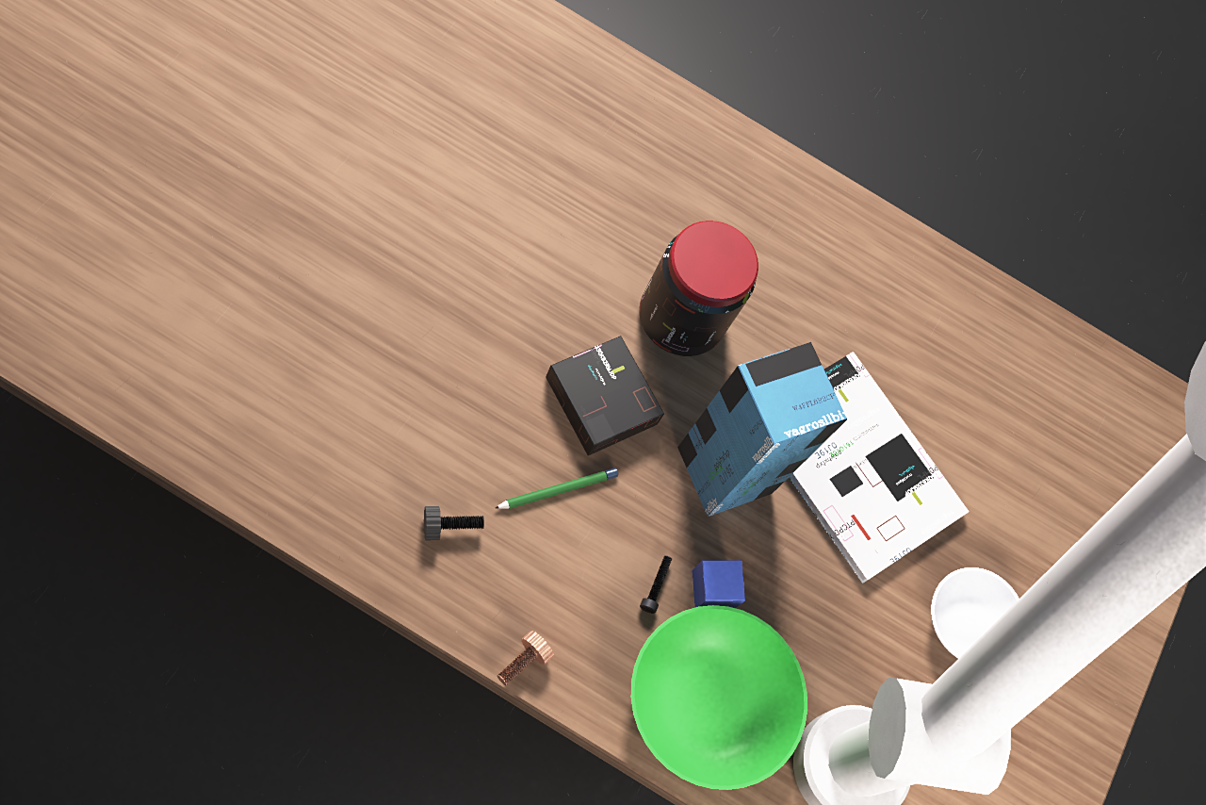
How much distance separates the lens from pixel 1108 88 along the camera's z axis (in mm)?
2329

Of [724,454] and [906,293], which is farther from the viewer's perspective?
[906,293]

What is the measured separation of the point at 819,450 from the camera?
4.251 feet

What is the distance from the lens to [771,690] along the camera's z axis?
1206mm

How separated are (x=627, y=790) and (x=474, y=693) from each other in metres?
0.227

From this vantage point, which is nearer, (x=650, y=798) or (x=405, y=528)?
(x=405, y=528)

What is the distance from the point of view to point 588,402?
1.250 m

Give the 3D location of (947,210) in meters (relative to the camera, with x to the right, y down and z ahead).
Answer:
(0.531, -0.296, 2.178)

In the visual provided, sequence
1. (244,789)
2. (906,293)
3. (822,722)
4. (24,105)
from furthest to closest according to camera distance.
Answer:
1. (244,789)
2. (906,293)
3. (24,105)
4. (822,722)

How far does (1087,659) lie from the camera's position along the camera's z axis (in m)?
0.858

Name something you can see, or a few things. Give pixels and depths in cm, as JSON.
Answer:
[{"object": "bowl", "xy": [719, 698], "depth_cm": 120.3}, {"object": "book", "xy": [873, 479], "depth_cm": 129.6}]

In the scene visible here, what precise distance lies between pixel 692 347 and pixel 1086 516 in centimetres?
41.2

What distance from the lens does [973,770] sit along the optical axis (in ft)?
3.282

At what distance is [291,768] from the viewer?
169.8 cm

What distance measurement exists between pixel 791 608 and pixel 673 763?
184mm

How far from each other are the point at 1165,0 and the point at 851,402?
1493 millimetres

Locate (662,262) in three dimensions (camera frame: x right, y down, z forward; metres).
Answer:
(0.052, -0.122, 1.234)

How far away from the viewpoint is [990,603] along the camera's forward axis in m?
1.280
